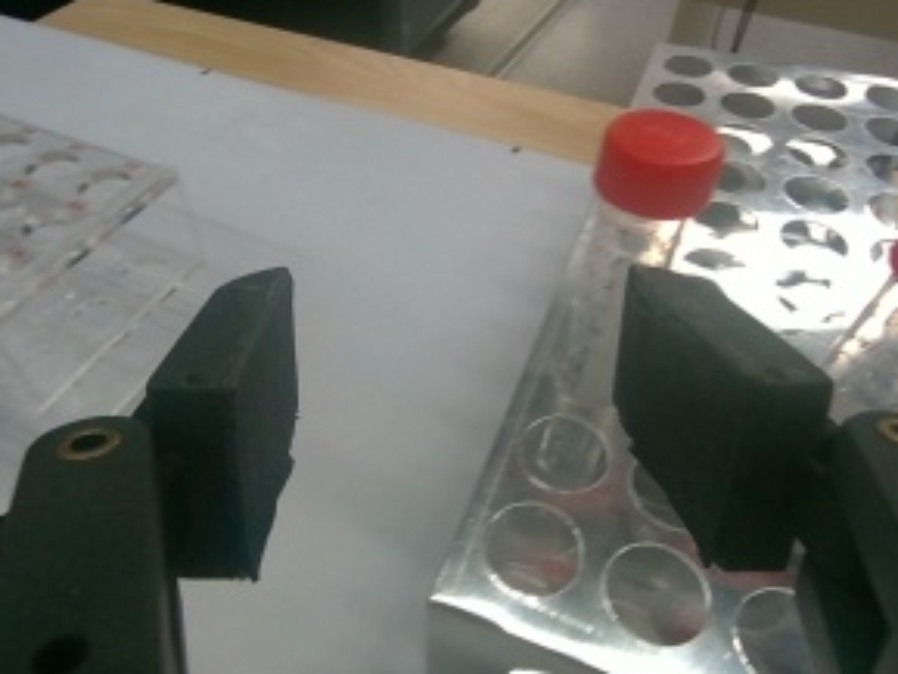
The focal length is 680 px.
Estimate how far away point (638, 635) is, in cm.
12.0
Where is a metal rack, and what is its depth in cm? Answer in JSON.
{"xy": [821, 153], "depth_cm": 21.9}
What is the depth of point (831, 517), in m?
0.071
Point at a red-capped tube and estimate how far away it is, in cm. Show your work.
Location: (657, 172)
Opposite edges: (602, 150), (716, 179)
Apparent size = √((716 - 602)² + (179 - 150)²) = 118 px
Physical size ≈ 2.0 cm
Distance from the camera = focal length · physical size / apparent size = 680 · 2.0 / 118 = 11.5 cm
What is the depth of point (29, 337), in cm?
21.5
